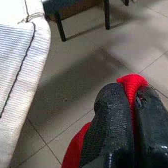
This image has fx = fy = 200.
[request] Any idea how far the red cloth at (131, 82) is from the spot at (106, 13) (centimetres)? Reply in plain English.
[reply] Around 112.8 centimetres.
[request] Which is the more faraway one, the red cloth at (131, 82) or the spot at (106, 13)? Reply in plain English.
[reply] The spot at (106, 13) is deeper.
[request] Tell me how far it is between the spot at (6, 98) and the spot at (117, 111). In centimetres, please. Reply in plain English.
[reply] Roughly 5.7 centimetres in a straight line.
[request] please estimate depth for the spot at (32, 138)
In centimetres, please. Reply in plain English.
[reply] Around 85.0 centimetres.
